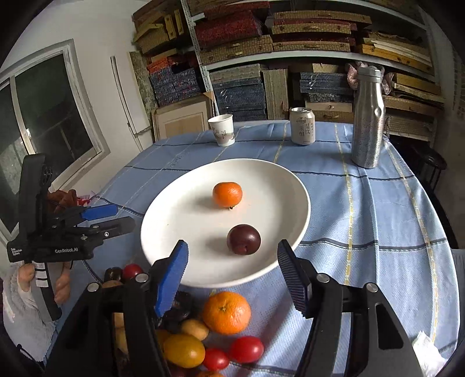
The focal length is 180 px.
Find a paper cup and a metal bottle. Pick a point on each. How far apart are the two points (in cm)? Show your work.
Paper cup: at (221, 123), depth ≈ 46.3 cm
Metal bottle: at (368, 118), depth ≈ 24.5 cm
Difference across the image ≈ 29.6 cm
Depth difference = 46.3 − 24.5 = 21.8 cm
Straight-line distance = √(difference across the image² + depth difference²) = √(29.6² + 21.8²) = 36.8 cm
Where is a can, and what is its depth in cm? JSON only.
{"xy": [301, 117], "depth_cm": 37.5}
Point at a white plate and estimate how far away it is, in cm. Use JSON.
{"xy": [275, 203], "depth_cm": 27.6}
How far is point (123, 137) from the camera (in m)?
1.27
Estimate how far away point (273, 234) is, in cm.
23.2
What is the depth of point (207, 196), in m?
0.33
